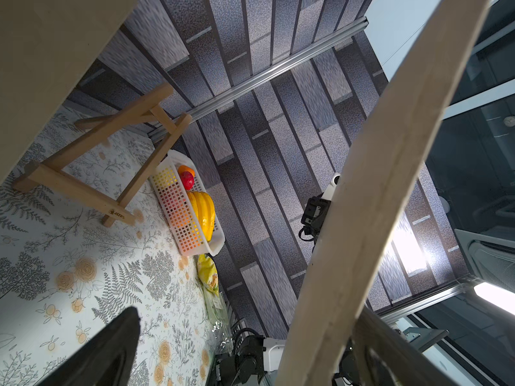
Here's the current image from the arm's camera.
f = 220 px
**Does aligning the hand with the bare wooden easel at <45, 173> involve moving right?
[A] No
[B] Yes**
[A] No

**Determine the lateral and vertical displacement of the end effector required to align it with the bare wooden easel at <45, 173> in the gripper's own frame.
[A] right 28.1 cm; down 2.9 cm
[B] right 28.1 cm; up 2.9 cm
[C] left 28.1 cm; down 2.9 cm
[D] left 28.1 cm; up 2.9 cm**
[C] left 28.1 cm; down 2.9 cm

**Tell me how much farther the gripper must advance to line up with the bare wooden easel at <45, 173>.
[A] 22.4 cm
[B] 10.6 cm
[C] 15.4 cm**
[A] 22.4 cm

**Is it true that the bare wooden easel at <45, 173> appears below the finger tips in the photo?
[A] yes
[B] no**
[B] no

